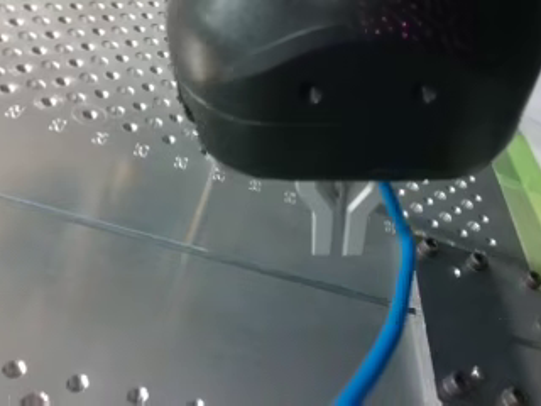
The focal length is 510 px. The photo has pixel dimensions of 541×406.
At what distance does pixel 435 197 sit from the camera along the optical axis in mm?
322

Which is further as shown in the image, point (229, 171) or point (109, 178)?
point (229, 171)

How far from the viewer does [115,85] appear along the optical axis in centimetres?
29.4

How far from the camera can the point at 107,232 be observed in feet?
0.729

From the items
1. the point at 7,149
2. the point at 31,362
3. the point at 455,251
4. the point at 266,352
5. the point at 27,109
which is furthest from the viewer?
the point at 455,251

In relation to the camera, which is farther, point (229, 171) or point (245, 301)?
point (229, 171)

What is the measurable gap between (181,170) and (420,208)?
5.68 inches

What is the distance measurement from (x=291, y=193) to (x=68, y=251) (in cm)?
11.8

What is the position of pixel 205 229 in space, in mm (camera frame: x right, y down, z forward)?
(-30, 12, 241)

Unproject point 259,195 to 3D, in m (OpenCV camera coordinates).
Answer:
(-0.006, -0.004, 0.270)

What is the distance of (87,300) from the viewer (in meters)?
0.197

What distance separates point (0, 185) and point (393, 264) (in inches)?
7.32

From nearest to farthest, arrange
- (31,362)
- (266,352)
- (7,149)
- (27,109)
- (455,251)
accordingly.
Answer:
(31,362) < (266,352) < (7,149) < (27,109) < (455,251)

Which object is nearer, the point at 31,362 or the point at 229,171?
the point at 31,362

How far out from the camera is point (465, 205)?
0.328 metres

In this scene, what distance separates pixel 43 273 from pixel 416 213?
0.203 meters

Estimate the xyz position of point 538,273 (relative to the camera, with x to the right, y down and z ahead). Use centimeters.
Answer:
(16.2, 4.3, 30.3)

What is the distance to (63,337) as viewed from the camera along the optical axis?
0.184 meters

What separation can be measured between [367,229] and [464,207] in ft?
0.284

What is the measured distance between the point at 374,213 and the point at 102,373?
17.0cm

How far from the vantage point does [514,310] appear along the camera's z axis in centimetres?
27.2

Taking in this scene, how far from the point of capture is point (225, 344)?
0.202 meters

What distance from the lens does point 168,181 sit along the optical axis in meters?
0.255
